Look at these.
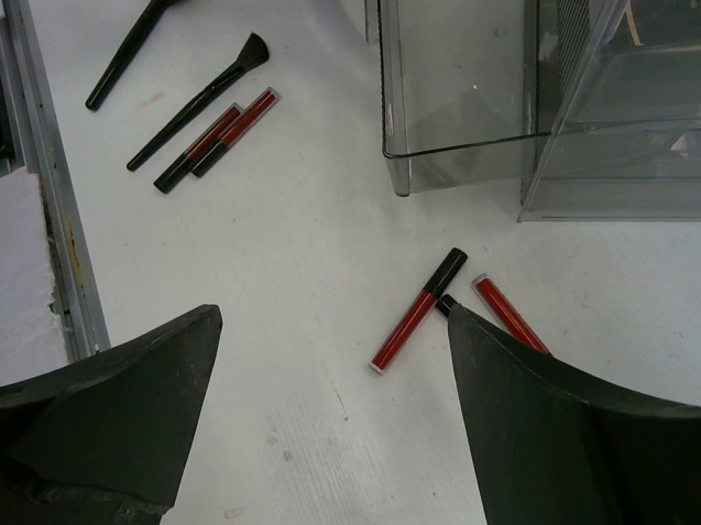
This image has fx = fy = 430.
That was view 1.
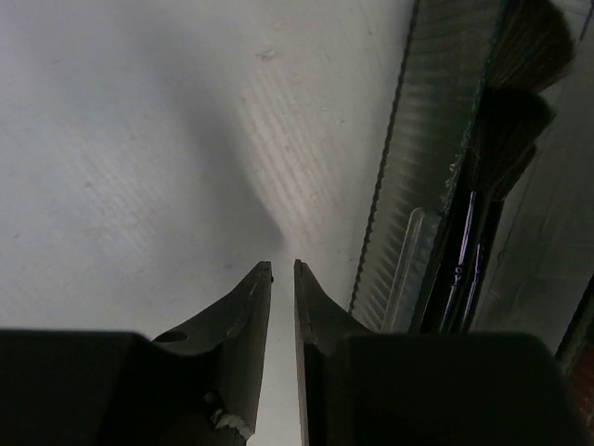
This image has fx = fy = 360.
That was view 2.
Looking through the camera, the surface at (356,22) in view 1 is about 40.7 centimeters away.
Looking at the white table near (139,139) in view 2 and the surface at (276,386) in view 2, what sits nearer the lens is the white table near (139,139) in view 2.
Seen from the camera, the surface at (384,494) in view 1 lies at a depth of 27.4 centimeters.
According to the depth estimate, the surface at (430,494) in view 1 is 26.9 centimeters from the camera.
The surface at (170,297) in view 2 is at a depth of 16.3 centimeters.
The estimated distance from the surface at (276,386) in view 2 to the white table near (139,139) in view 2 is 14.2 centimeters.
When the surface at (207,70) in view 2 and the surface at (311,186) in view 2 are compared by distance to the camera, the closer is the surface at (207,70) in view 2.
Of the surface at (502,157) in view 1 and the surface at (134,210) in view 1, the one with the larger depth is the surface at (134,210) in view 1.
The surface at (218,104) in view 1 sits 40.9 centimeters from the camera.
